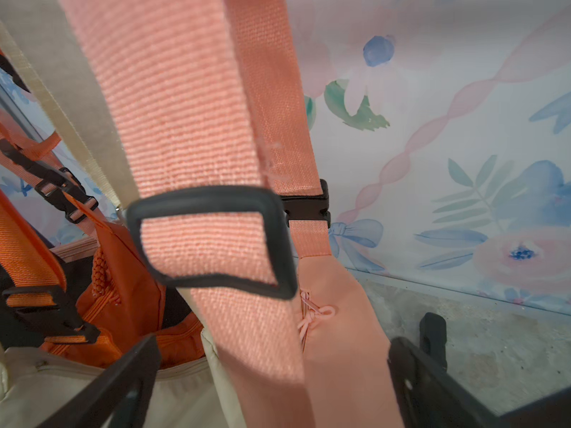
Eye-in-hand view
* **the spot at x=507, y=183 distance from lens:** 30.3 centimetres
* **which farther the spot at x=81, y=371 vs the spot at x=530, y=96:** The spot at x=530, y=96
* **the spot at x=556, y=319 depth:** 37.4 centimetres
